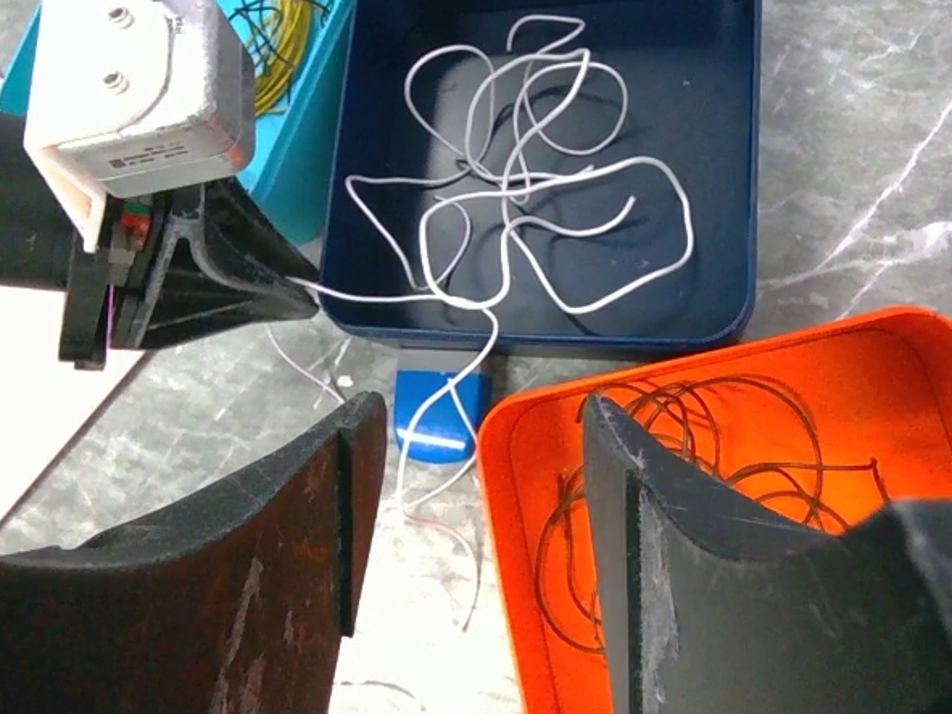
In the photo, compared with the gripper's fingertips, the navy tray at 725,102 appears higher.
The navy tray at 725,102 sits 33 centimeters from the camera.
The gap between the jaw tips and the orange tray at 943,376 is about 22 centimeters.
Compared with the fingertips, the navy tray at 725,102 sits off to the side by 11 centimeters to the right.
